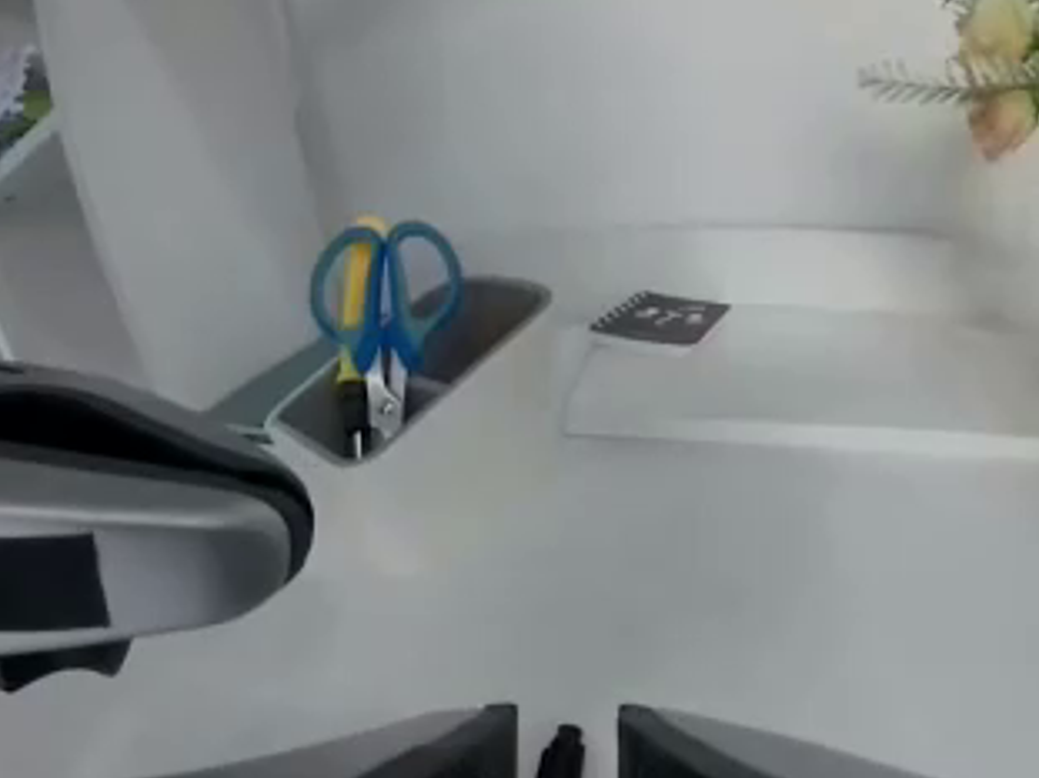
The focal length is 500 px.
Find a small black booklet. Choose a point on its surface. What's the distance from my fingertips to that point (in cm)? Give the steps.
Where the fingertips would meet: at (537, 701), depth ≈ 10.7 cm
Small black booklet: at (649, 318), depth ≈ 37.1 cm
Forward = object depth - fingertip depth = 37.1 - 10.7 = 26.4 cm
Right of the fingertips ≈ 6.8 cm
Down from the fingertips ≈ -16.3 cm
Total distance = √(forward² + right² + down²) = √(26.4² + 6.8² + (-16.3)²) = 31.8 cm
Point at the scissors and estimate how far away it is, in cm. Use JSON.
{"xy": [375, 332], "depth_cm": 21.8}
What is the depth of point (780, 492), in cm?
23.2
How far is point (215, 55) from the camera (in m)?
0.291
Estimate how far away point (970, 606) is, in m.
0.165
